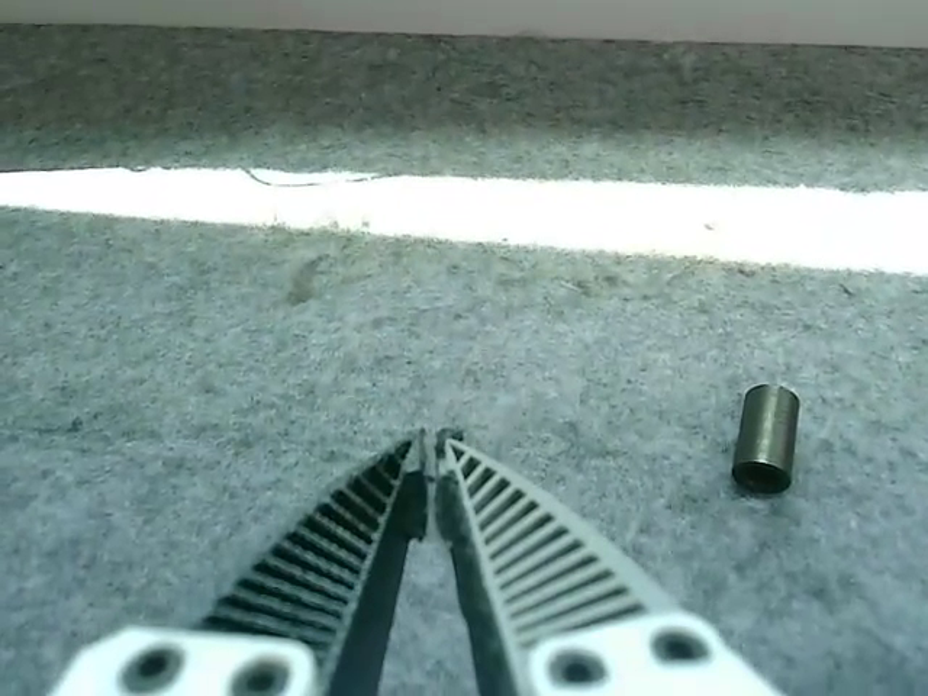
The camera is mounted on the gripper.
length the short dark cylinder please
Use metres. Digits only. 0.037
